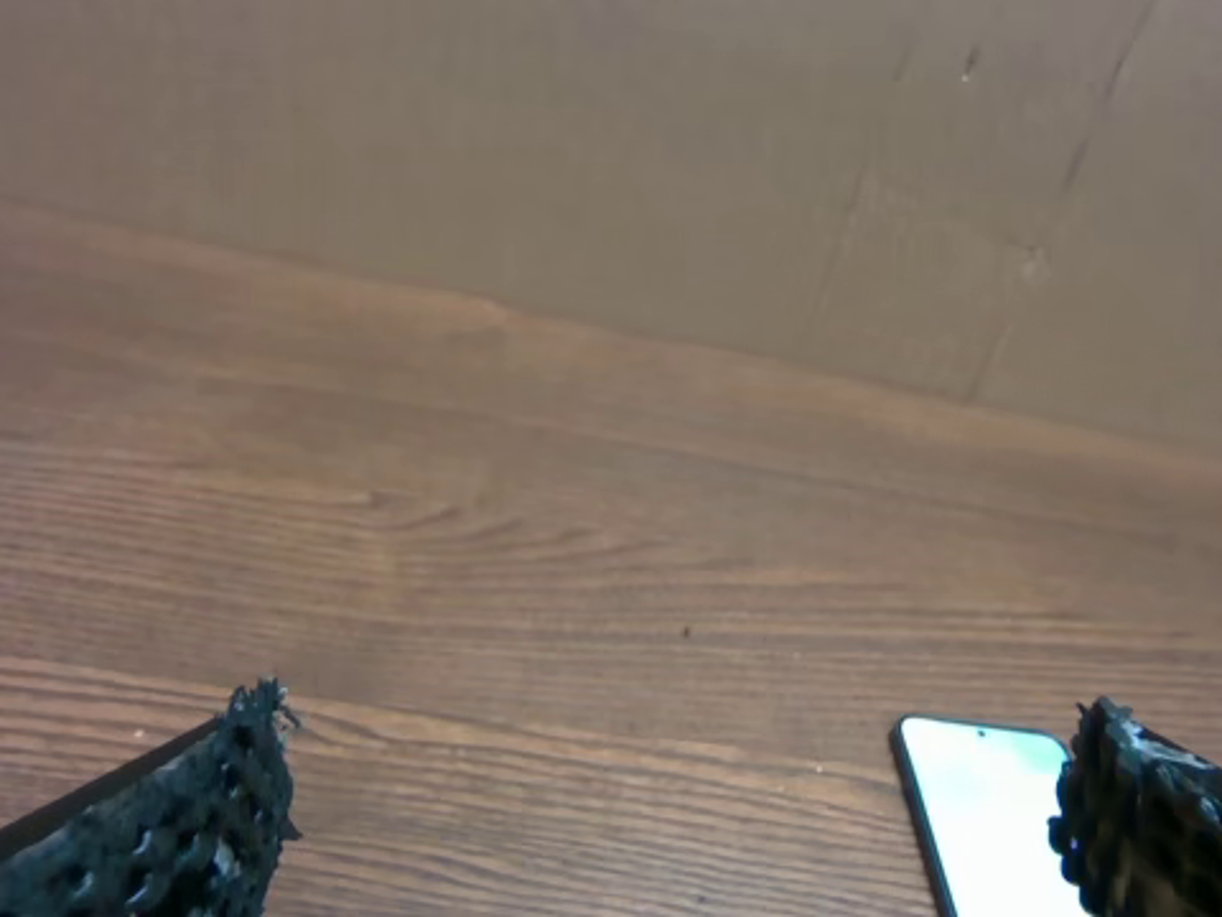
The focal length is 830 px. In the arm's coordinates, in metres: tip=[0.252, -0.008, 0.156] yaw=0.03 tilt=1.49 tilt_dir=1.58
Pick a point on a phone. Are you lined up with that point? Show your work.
Phone: at (981, 767)
Where the gripper would land, going straight down: below the picture
Gap right in the picture ≈ 0.160 m
Gap up in the picture ≈ 0.149 m
Picture right, in the arm's axes = (cos(yaw), sin(yaw)) = (cos(0.03), sin(0.03)) = (1.000, 0.030)
Picture up, in the arm's axes = (-sin(yaw), cos(yaw)) = (-0.030, 1.000)
Move = gap right · picture right + gap up · picture up = 0.160 · (1.000, 0.030) + 0.149 · (-0.030, 1.000) = (0.156, 0.154) m
Goal = tip + move = (0.252, -0.008) + (0.156, 0.154) = (0.408, 0.146) m
Distance to move = √(0.156² + 0.154²) = 0.219 m
Lined up (within 0.02 m)? 0.219 ≥ 0.02, so no
